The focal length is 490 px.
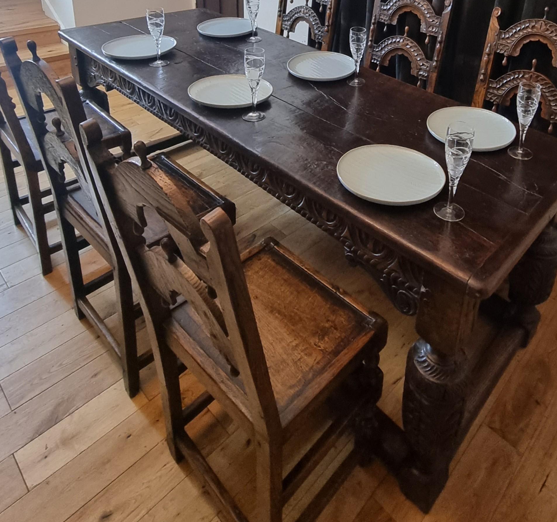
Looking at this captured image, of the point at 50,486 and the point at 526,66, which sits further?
the point at 526,66

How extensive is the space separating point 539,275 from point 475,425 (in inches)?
19.3

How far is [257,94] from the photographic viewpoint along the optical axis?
4.85 feet

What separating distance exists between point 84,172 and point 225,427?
805 mm

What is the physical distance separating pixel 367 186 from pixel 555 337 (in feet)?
3.60

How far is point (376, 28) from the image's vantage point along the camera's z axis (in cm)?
197

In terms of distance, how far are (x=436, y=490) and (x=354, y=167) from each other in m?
0.84

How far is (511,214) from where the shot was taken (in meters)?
1.03

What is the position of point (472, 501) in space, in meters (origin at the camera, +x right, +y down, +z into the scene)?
(0.51, 0.63, 1.25)

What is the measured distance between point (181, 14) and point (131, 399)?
5.61ft

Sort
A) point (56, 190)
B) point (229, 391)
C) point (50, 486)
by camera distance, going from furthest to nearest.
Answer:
point (56, 190) > point (50, 486) > point (229, 391)

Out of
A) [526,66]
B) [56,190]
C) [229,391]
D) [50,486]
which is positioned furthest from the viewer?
[526,66]

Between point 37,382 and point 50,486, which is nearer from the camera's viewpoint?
point 50,486

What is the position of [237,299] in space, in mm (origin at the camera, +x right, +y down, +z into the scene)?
(-56, 54, 677)

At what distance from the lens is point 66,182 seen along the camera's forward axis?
1636mm

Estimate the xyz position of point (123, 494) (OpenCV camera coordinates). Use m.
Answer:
(-0.40, 0.61, 1.28)

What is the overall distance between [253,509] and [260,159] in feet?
2.92

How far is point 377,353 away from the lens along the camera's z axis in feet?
3.78

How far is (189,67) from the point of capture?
1.72 meters

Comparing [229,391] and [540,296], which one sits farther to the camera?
[540,296]

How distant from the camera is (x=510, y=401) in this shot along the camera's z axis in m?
1.50

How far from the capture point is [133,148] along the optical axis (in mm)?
795

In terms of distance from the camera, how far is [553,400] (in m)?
1.50
